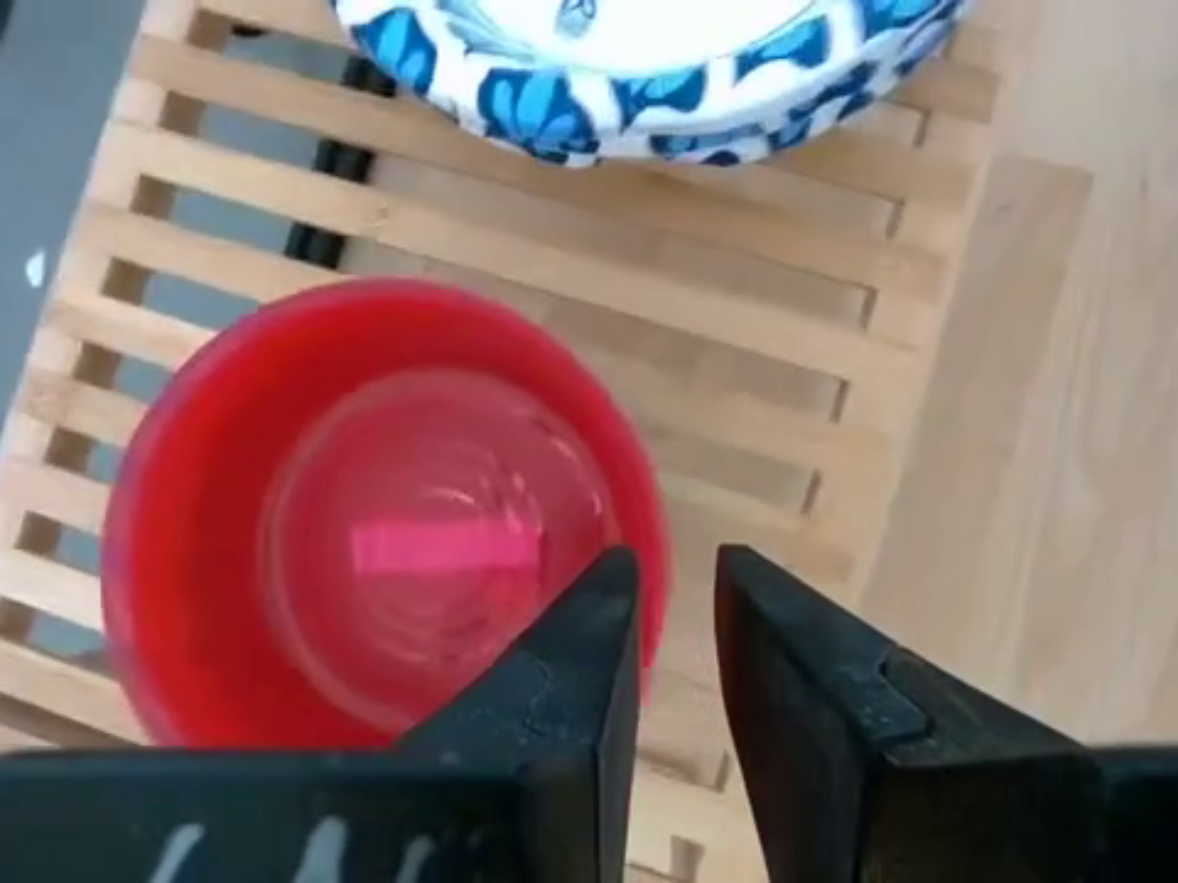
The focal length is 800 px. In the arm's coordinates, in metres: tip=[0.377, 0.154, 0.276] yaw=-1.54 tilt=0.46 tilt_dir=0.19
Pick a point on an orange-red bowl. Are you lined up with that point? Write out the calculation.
Orange-red bowl: at (317, 540)
Going straight down, the gripper lands at: (688, 561)
Error right in the image ≈ -0.091 m
Error up in the image ≈ 0.006 m
Image right, in the arm's axes = (cos(yaw), sin(yaw)) = (cos(-1.54), sin(-1.54)) = (0.031, -1.000)
Image up, in the arm's axes = (-sin(yaw), cos(yaw)) = (1.000, 0.031)
Move = error right × image right + error up × image up = -0.091 × (0.031, -1.000) + 0.006 × (1.000, 0.031) = (0.003, 0.091) m
Goal = tip + move = (0.377, 0.154) + (0.003, 0.091) = (0.380, 0.245) m
Distance to move = √(0.003² + 0.091²) = 0.091 m
Lined up (within 0.02 m)? 0.091 ≥ 0.02, so no
